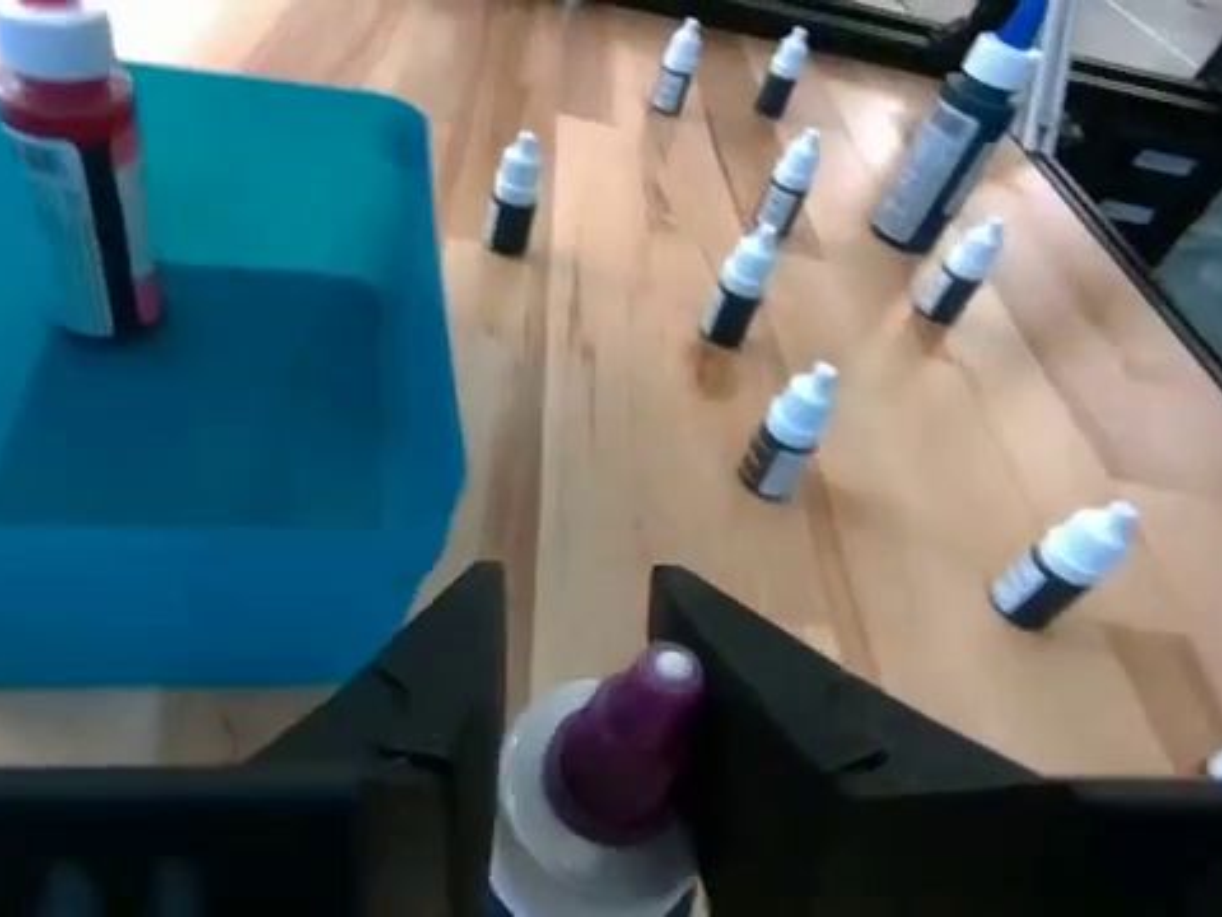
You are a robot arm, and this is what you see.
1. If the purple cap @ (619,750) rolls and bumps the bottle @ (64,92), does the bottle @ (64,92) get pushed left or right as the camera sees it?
left
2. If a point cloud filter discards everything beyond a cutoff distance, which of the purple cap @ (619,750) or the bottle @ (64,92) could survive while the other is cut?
the purple cap
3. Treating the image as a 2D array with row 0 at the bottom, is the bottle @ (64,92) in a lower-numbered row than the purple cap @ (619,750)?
no
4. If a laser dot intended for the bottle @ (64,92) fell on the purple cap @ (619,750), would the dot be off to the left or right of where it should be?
right
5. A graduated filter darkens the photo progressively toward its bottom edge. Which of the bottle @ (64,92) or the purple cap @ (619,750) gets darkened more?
the purple cap
